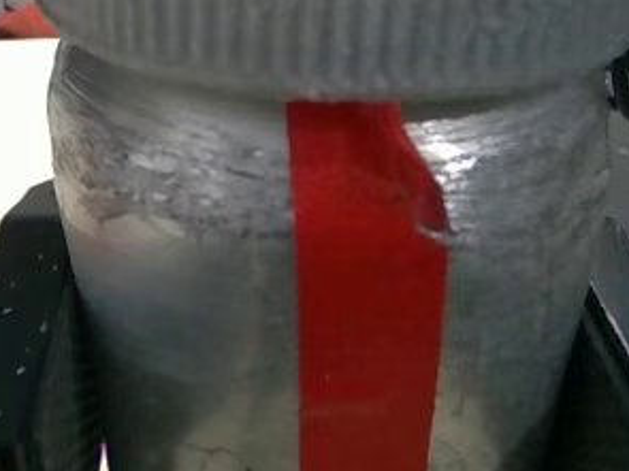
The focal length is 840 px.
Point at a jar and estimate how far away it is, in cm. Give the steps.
Location: (329, 414)
Edge pixels: (67, 241), (591, 241)
Size in the image = 591 − 67 = 524 px
True size ≈ 4.0 cm
Depth = focal length × true size / size in the image = 840 × 4.0 / 524 = 6.4 cm
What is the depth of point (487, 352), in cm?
6.0
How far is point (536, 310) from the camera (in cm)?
6.1
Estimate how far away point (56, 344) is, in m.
0.066
